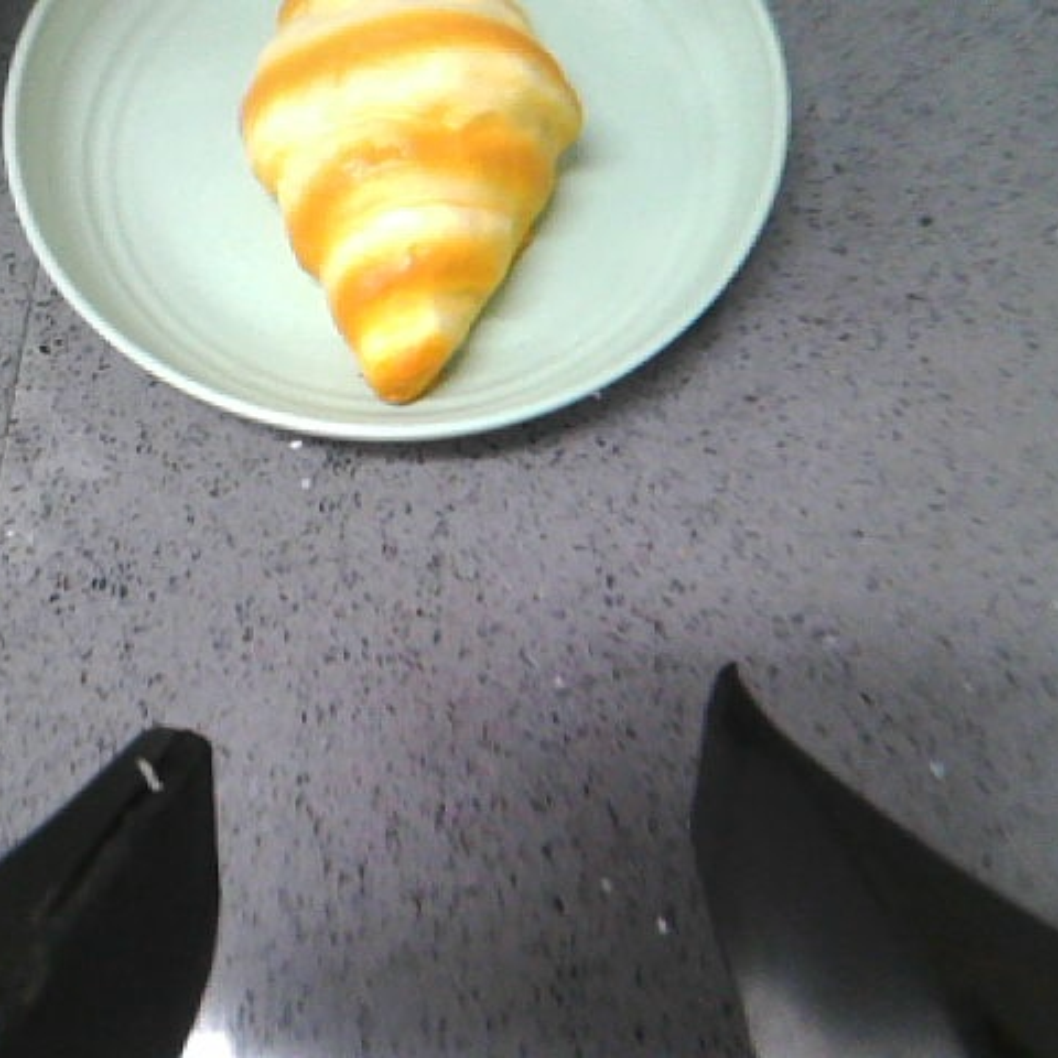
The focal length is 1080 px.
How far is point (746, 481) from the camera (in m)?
0.265
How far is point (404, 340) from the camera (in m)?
0.250
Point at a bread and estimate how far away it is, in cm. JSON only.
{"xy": [406, 122], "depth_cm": 24.7}
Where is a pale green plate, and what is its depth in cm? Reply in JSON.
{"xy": [153, 225], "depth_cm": 28.7}
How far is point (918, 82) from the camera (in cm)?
30.6
